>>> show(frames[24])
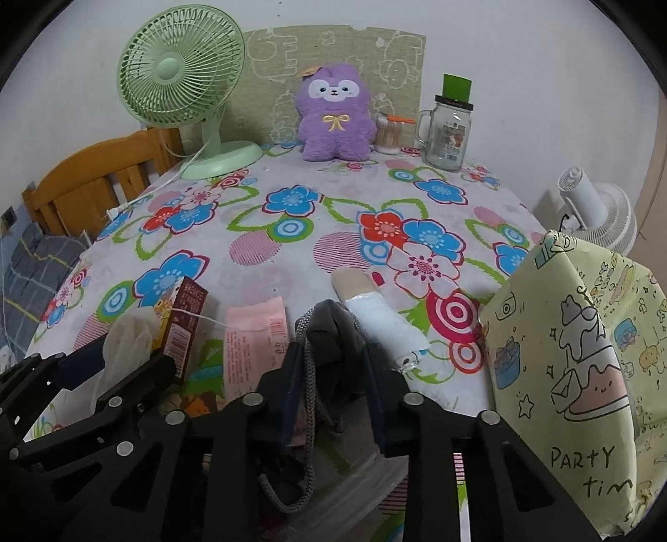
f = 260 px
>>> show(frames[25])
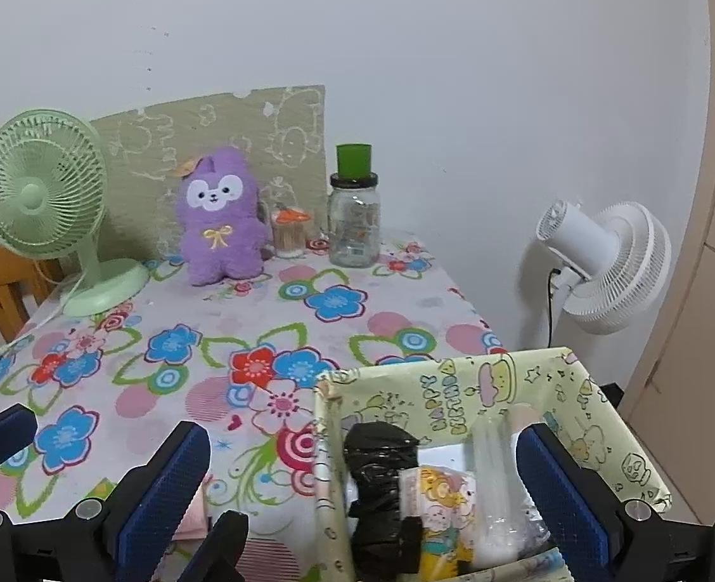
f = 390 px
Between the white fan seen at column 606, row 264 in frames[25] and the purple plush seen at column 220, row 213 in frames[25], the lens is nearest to the purple plush.
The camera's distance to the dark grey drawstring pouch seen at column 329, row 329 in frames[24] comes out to 11.6 centimeters.
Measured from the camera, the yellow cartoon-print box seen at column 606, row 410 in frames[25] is 21.2 centimeters away.
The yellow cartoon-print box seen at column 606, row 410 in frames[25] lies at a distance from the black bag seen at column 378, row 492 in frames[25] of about 16.0 centimeters.
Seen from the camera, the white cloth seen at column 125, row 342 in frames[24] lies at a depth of 9.2 centimeters.
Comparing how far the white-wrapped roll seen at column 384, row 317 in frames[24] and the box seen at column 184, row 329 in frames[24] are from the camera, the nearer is the box.
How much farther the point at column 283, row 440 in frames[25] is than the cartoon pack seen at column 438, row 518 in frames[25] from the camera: 13.7 centimeters.
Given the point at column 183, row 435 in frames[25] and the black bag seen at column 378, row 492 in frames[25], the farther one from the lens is the black bag seen at column 378, row 492 in frames[25].
